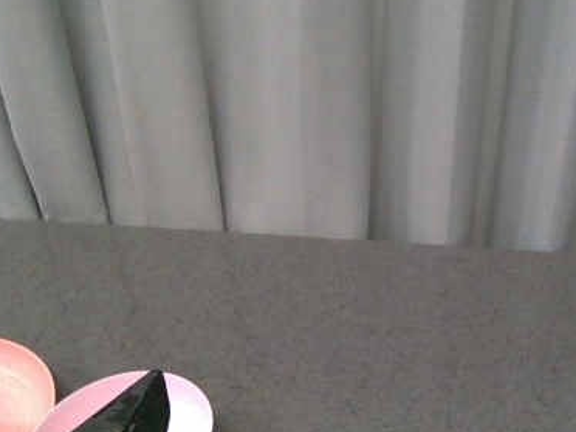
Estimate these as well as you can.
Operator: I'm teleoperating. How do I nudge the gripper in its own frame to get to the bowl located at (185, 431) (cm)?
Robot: To get to the bowl located at (185, 431): 13.2 centimeters left, 26.2 centimeters down and 23.6 centimeters forward.
